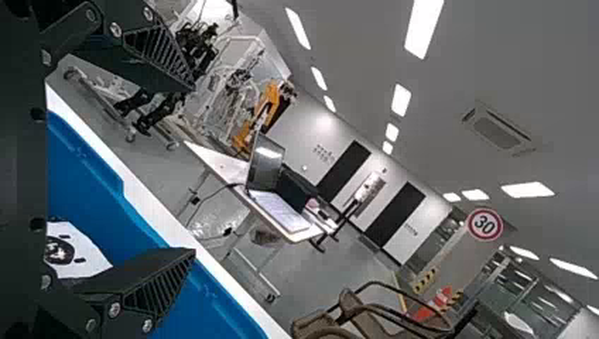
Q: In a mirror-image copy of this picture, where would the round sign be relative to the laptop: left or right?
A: Left.
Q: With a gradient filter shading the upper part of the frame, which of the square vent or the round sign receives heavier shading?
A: The square vent.
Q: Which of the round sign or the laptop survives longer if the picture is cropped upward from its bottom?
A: The laptop.
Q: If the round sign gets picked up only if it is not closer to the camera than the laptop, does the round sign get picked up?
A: Yes.
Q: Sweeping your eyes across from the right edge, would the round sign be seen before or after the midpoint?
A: Before.
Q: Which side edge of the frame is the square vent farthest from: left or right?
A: Left.
